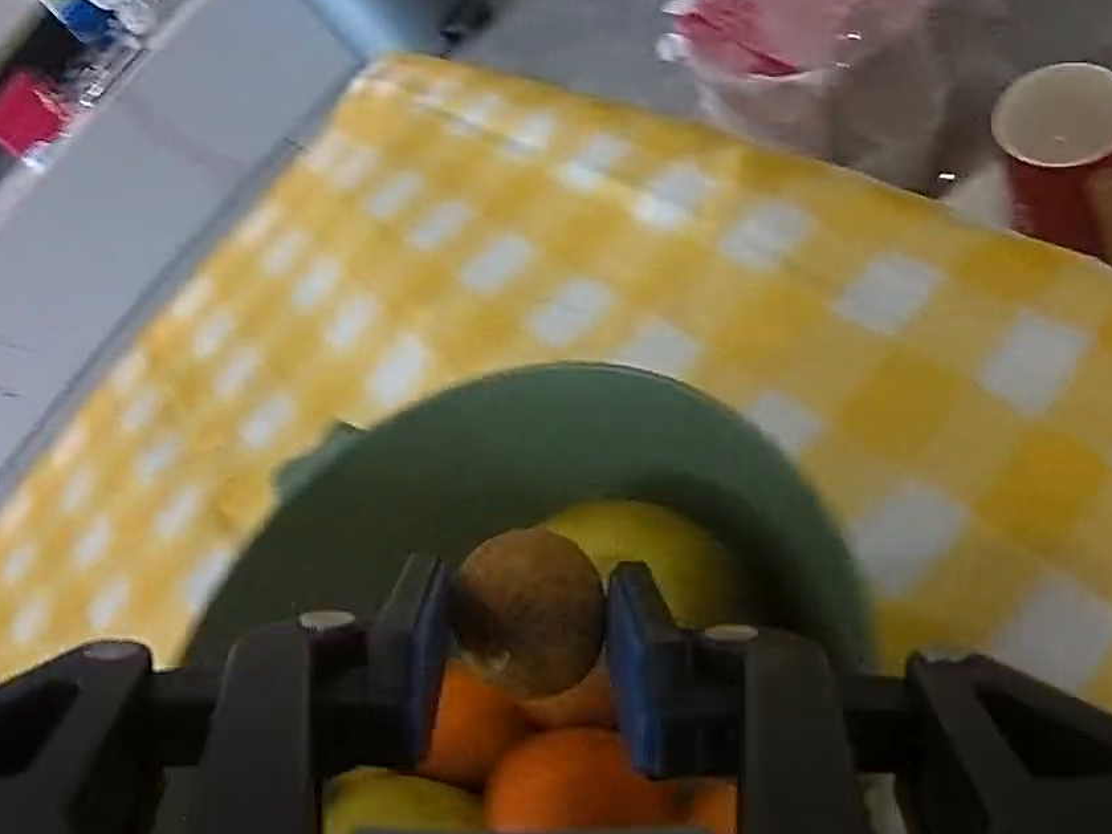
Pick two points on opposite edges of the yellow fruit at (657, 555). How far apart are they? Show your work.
Real size ≈ 5.1 cm
Endpoints: (573, 507), (755, 611)
Apparent size = √((755 − 573)² + (611 − 507)²) = 210 px
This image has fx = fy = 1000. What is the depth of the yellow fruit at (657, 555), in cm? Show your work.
Depth = focal length × real size / apparent size = 1000 × 5.1 / 210 = 24.3 cm
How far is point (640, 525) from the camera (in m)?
0.230
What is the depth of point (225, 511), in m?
0.428
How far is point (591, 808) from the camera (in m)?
0.199
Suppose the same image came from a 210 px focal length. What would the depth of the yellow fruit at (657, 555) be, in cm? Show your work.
Depth = focal length × real size / apparent size = 210 × 5.1 / 210 = 5.1 cm
